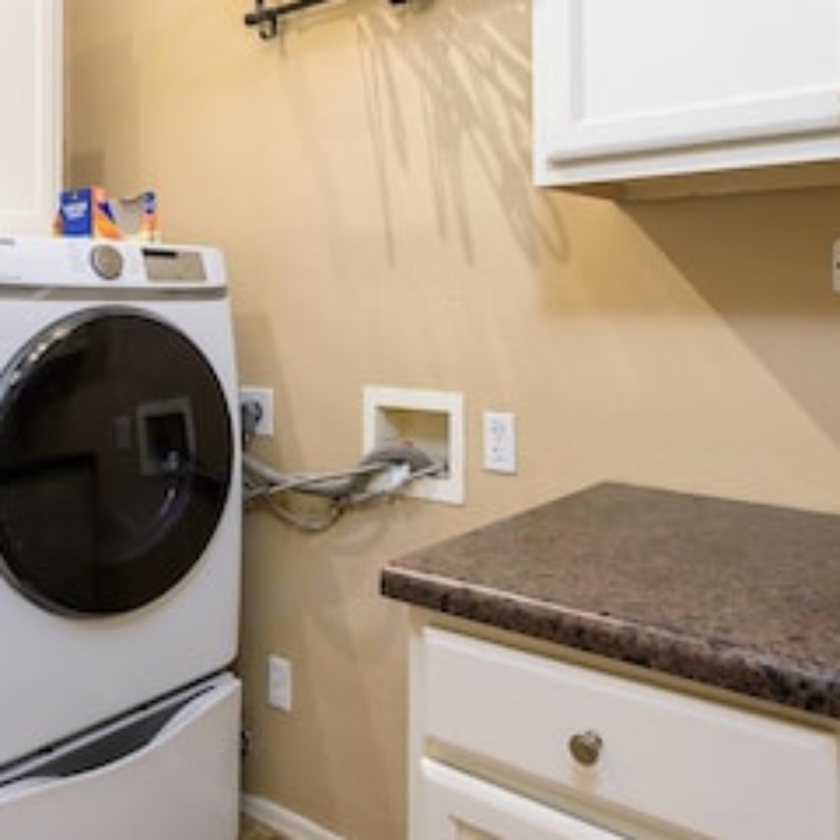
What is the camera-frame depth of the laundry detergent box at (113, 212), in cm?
204.3
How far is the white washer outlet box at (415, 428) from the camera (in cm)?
187.1
